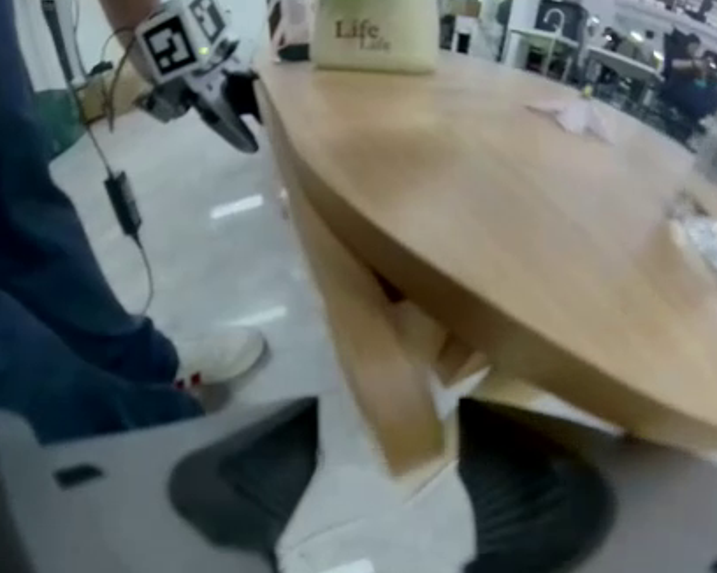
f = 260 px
* **closest to lens, point 492,48 or point 204,255:** point 204,255
* **point 164,106 ↔ point 505,48 distance:** 416.5 cm
* **Euclidean distance point 415,83 to point 366,510:** 54.2 cm
* **farther from lens, point 164,106 or point 238,206:** point 238,206
* **farther one between point 415,83 and point 366,510:** point 366,510
* **Distance (point 204,255, point 492,48):** 410.3 cm
